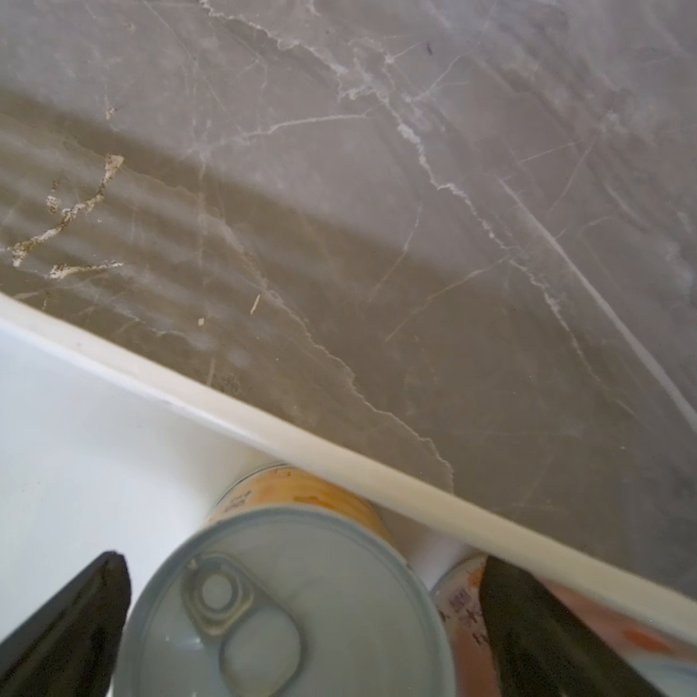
- If the end effector wanted to touch the yellow can at <290, 603>, how should it shift along each of its own axes?
- Left: 0.1 in, down: 0.1 in and back: 0.2 in
